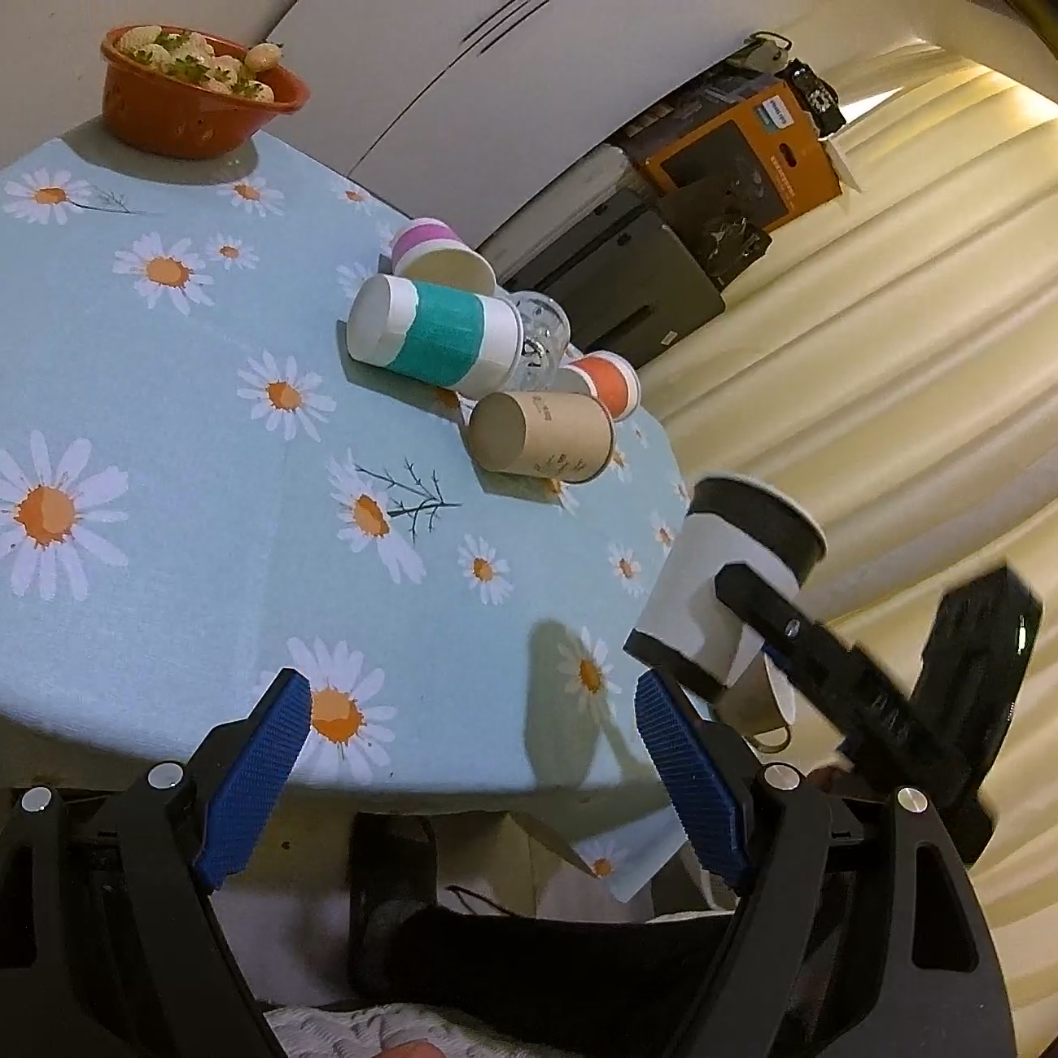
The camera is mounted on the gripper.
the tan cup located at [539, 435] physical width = 6 cm.
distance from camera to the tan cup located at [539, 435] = 30 cm.
